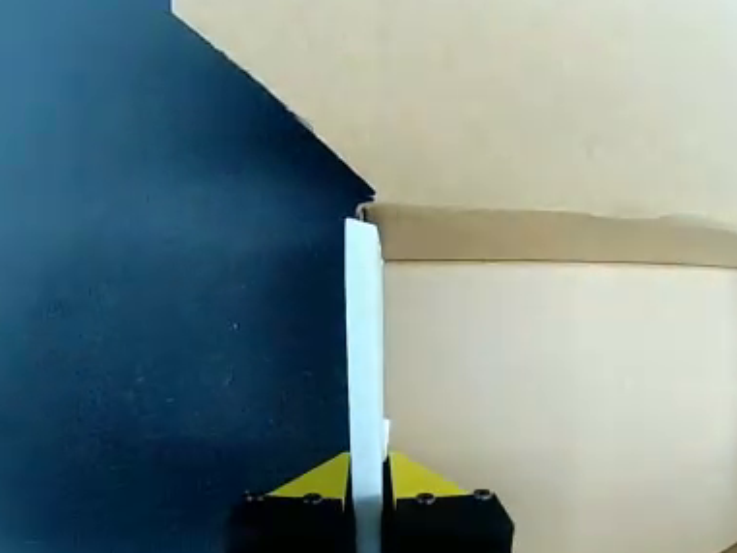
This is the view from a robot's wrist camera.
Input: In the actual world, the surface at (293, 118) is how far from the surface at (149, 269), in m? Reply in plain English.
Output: Looks like 0.067 metres.
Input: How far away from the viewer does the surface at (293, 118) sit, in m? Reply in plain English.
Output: The depth is 0.127 metres.
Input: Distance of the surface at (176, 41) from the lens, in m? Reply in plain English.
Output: Maybe 0.133 metres.
